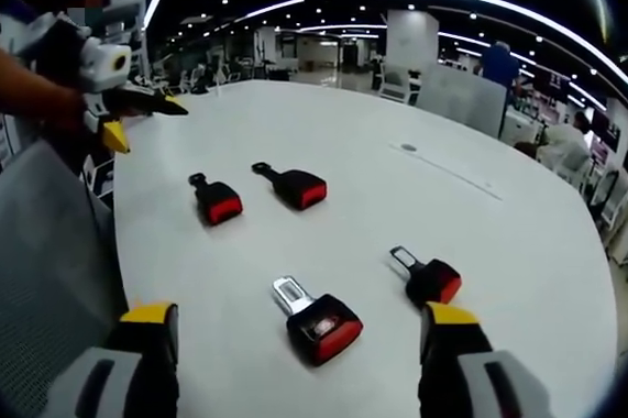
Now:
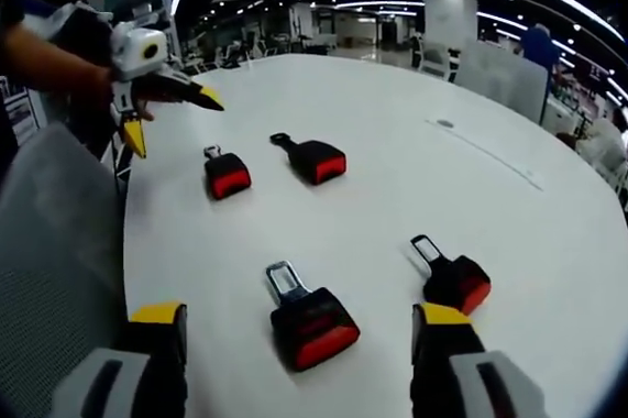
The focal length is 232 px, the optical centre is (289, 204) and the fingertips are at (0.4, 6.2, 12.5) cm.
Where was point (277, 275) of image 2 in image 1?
[283, 288]
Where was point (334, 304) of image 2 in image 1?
[339, 305]
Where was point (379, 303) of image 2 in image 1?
[371, 303]
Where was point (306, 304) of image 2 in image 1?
[315, 308]
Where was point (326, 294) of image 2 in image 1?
[330, 298]
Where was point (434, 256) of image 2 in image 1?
[411, 263]
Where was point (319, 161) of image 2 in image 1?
[303, 188]
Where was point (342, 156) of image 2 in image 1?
[323, 184]
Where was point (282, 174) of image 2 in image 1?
[268, 201]
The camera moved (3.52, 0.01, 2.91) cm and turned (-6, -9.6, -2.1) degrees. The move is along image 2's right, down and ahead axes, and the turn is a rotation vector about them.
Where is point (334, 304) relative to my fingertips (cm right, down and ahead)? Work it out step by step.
In image 1: (339, 305)
Lens distortion: small
Without the rotation = (339, 305) rotated by (6, 9.6, 2.1) degrees = (375, 284)
Shift in x = 375 - 334 = 41 px
Pixels from centre = 375 - 289 = 86 px
Depth = (focal length * move right - pixels from centre * move ahead) / shift = (232 * 3.52 - 86 * 2.91) / 41 = (816.64 - 250.26) / 41 = 566.38 / 41 = 13.8 cm
Right of the camera ~ 2.9 cm
Down from the camera ~ 6.4 cm
Offset = (right, down, depth) - fingertips = (2.9, 6.4, 13.8) - (0.4, 6.2, 12.5) = (2.5, 0.2, 1.3) cm
Would closing now pinch that exact spot? maybe
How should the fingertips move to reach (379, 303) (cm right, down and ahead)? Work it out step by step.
In image 1: (371, 303)
Lens distortion: large, but it mostly cancels out here
Without the rotation = (371, 303) rotated by (6, 9.6, 2.1) degrees = (410, 285)
Shift in x = 410 - 379 = 31 px
Pixels from centre = 410 - 289 = 121 px
Depth = (focal length * move right - pixels from centre * move ahead) / shift = (232 * 3.52 - 121 * 2.91) / 31 = (816.64 - 352.11) / 31 = 464.53 / 31 = 15.0 cm
Right of the camera ~ 6.6 cm
Down from the camera ~ 7.2 cm
Offset = (right, down, depth) - fingertips = (6.6, 7.2, 15.0) - (0.4, 6.2, 12.5) = (6.2, 1.0, 2.5) cm
Would closing now pinch that exact spot? no
